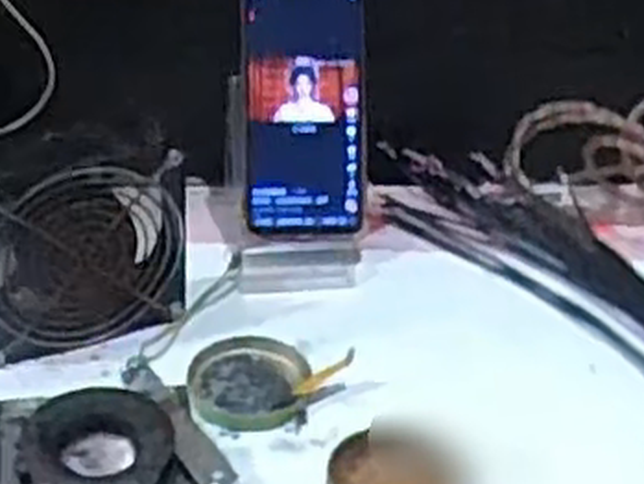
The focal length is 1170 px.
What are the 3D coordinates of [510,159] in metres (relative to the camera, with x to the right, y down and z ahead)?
(0.128, -0.056, 0.806)

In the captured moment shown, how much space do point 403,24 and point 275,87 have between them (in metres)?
0.163

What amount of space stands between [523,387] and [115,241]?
23.7 cm

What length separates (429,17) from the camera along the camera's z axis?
2.746 feet

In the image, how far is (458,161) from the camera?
808 mm

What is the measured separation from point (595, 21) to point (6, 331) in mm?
460

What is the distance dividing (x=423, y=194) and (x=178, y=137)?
16.9 centimetres

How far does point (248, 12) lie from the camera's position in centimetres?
70.9

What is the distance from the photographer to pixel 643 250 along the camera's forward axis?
762 mm

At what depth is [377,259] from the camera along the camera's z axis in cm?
73.7

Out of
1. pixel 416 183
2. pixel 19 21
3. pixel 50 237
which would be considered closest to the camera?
pixel 50 237

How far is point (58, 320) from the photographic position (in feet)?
2.074

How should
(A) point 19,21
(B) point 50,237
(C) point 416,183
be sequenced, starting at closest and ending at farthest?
1. (B) point 50,237
2. (A) point 19,21
3. (C) point 416,183

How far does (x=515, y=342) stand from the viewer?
2.226ft

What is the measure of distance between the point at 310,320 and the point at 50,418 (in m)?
0.196

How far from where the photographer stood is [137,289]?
25.61 inches

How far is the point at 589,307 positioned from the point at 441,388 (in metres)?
0.120

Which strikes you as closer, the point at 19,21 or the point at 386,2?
the point at 19,21

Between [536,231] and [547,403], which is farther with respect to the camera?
[536,231]

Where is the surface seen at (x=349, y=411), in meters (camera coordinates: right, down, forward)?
(0.015, 0.090, 0.626)

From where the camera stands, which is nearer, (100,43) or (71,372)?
(71,372)

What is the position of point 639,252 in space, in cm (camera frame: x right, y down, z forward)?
(20.1, 0.6, 76.0)

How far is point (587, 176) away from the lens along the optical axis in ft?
2.644
